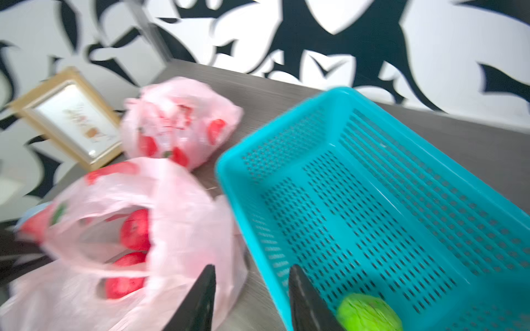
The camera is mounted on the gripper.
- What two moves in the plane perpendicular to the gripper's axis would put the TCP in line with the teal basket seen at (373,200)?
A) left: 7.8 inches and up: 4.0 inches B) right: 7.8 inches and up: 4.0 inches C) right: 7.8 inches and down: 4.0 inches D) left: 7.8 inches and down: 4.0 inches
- C)
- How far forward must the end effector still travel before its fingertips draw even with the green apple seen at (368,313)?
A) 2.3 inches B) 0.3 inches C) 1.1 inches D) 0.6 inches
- A)
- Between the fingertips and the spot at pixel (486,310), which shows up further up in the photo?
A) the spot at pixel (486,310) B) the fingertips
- B)
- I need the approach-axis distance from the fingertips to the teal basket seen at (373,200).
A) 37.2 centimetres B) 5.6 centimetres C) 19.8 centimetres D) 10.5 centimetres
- C)
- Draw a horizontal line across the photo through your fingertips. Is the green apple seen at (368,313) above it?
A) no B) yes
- A)
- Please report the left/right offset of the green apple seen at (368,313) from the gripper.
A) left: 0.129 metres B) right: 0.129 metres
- B)
